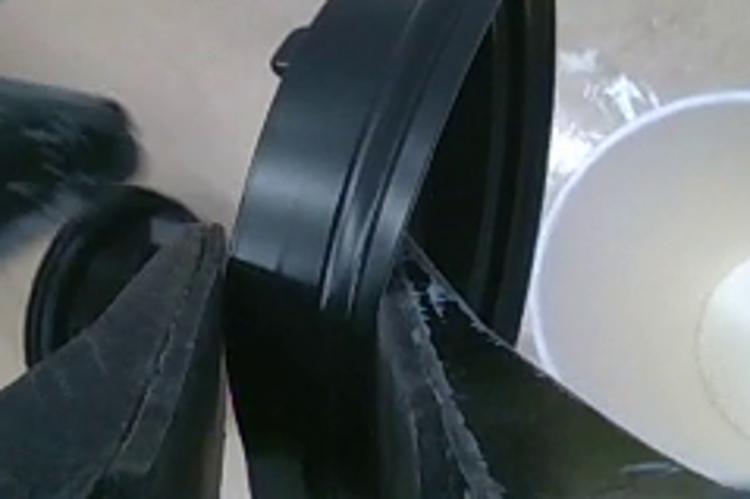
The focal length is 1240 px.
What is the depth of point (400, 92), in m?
0.132
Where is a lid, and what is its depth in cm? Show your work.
Pixel: (133, 224)
Endpoints: (25, 329), (158, 195)
Size in pixels = sqrt((158 - 25)**2 + (329 - 195)**2) = 189 px
True size ~ 7.4 cm
Distance from the camera = focal length * true size / size in pixels = 1240 * 7.4 / 189 = 48.6 cm
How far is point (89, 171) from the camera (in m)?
0.173
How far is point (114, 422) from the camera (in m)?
0.087
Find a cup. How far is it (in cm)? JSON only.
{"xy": [745, 287], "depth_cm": 36.8}
